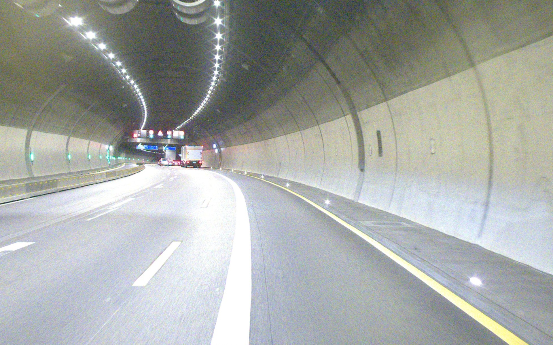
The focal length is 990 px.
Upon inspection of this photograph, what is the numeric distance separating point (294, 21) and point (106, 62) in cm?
3156

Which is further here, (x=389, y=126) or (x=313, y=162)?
(x=313, y=162)

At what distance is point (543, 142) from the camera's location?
45.3 ft

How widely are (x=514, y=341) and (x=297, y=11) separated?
943 inches

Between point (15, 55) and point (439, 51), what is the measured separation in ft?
97.4

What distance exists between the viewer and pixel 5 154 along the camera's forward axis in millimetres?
53075

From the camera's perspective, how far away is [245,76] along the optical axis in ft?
217

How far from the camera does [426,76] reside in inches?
835

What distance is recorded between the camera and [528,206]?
14.4 meters

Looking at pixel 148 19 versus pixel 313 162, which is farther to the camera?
pixel 313 162

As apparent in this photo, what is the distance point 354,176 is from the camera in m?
37.5

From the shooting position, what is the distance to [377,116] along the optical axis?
1209 inches

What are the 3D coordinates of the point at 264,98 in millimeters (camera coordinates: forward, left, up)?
(70510, 739, 4986)

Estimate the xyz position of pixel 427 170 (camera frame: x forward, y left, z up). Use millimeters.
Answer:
(23126, -3581, -31)

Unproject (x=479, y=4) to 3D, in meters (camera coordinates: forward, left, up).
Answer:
(14.78, -3.08, 2.46)

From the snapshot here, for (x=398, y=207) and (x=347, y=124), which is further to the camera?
(x=347, y=124)

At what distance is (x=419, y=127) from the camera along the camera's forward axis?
2386 cm

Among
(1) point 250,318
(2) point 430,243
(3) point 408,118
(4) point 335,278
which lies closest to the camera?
(1) point 250,318

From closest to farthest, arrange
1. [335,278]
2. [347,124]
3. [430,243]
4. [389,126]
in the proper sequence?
[335,278], [430,243], [389,126], [347,124]

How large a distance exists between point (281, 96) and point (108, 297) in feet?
163

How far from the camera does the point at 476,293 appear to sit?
10.4m

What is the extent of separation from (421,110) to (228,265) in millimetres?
10678

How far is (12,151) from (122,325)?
158 feet
